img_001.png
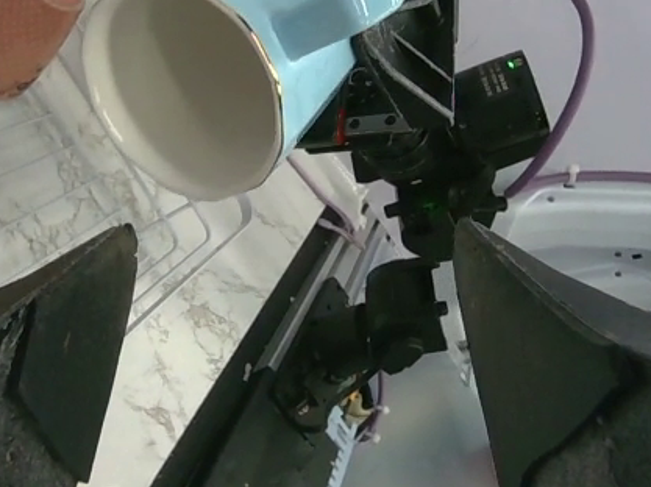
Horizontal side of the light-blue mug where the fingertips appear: right
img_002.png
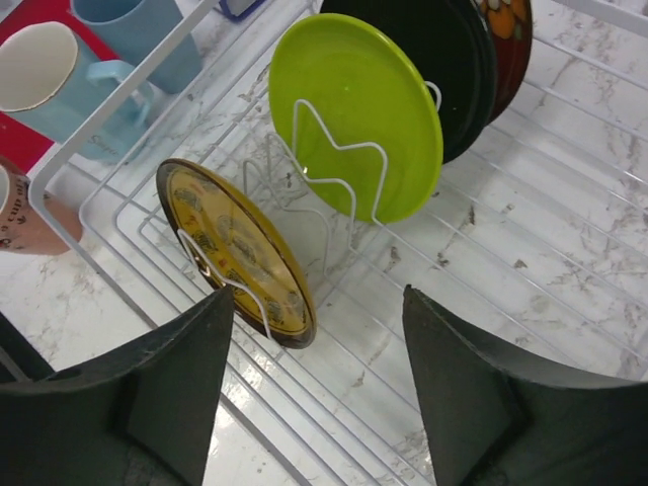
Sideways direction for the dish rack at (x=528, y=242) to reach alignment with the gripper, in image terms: left.
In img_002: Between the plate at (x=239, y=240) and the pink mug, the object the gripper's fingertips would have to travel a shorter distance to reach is the plate.
